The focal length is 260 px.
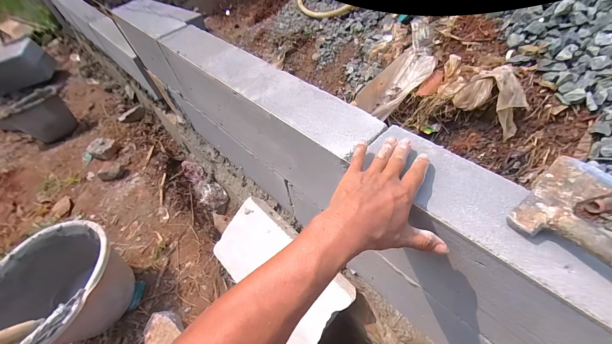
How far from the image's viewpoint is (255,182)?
0.826m

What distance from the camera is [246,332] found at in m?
0.201

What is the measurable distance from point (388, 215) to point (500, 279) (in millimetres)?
147

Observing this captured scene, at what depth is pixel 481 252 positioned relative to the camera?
0.279 m

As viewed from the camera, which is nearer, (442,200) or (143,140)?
(442,200)

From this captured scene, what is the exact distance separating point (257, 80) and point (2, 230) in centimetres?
125.7

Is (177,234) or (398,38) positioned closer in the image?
(398,38)

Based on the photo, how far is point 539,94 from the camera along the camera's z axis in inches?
20.05

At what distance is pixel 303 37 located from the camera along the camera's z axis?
1010 mm

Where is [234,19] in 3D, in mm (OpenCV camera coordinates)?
(-407, -868, 1485)

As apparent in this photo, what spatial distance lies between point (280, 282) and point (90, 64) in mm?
2497

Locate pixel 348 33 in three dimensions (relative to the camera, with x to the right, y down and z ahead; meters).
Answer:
(0.146, -0.478, 0.898)

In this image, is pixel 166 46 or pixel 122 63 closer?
pixel 166 46

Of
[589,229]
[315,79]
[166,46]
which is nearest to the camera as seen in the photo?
[589,229]

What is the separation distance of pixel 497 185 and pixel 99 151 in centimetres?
132.8

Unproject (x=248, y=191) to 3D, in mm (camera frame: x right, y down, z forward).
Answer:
(-186, 62, 849)

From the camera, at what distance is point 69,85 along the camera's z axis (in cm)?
179.7

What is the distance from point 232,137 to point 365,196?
1.687 ft

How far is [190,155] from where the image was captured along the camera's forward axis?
1.177 meters

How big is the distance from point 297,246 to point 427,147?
23.0 cm

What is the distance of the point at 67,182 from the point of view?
1054 mm

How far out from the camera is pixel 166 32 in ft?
2.184

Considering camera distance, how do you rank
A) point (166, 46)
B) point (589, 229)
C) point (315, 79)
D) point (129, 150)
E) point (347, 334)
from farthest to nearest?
point (129, 150), point (315, 79), point (347, 334), point (166, 46), point (589, 229)
